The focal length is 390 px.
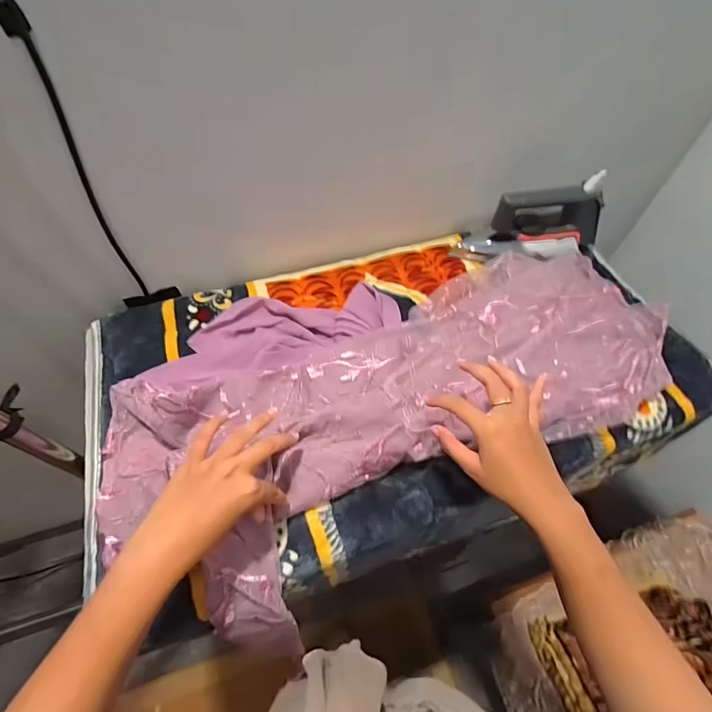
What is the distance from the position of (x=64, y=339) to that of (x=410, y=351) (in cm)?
56.8

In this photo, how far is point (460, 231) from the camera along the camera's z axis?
69.7cm

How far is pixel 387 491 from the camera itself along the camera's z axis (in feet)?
1.407

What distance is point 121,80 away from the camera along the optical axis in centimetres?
40.5

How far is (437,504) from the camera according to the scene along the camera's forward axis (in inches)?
16.85

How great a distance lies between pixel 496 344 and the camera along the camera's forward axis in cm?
50.1

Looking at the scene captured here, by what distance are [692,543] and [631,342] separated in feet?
2.129

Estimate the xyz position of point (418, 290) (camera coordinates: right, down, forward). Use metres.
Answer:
(0.095, -0.099, 0.598)

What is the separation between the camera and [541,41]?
0.743m

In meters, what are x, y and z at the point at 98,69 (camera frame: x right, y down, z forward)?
(-0.253, -0.281, 0.385)

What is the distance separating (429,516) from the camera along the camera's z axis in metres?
0.428

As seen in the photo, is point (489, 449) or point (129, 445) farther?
point (129, 445)

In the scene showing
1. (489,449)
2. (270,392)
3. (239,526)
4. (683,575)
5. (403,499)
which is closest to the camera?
(489,449)

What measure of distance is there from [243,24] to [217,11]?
3.1cm

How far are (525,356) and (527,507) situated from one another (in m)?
0.218

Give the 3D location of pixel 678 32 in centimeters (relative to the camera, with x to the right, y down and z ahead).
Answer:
(48.8, -48.9, 59.3)

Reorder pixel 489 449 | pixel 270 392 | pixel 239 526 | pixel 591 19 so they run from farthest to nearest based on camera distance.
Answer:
pixel 591 19, pixel 270 392, pixel 239 526, pixel 489 449

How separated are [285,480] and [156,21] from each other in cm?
49.8

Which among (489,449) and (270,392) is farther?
(270,392)

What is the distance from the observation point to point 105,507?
0.400 m

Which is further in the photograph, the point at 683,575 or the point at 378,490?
the point at 683,575

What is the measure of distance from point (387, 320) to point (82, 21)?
0.428 meters

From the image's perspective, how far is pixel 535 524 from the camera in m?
0.319
